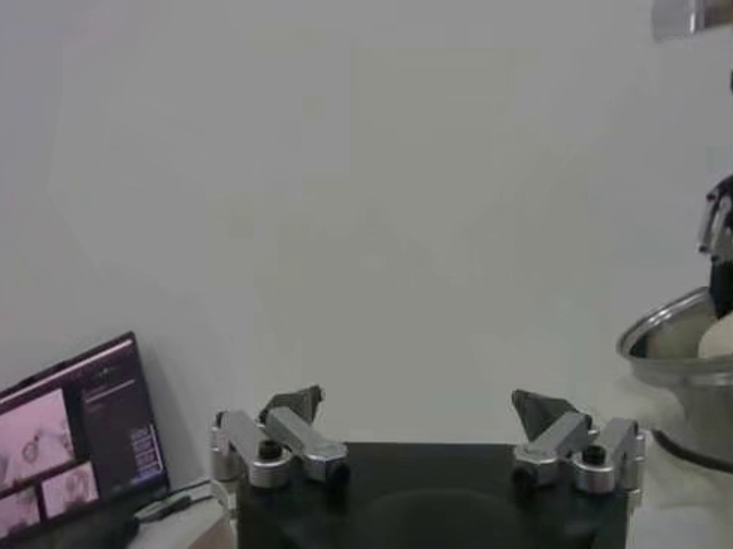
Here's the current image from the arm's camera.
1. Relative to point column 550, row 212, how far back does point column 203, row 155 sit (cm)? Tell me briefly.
17.2 centimeters, approximately.
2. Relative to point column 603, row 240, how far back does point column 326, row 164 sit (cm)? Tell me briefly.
12.7 centimeters, approximately.
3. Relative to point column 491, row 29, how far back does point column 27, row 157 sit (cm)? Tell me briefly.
25.5 centimeters, approximately.
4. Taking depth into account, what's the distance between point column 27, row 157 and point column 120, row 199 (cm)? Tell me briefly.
Close to 22.5 centimeters.
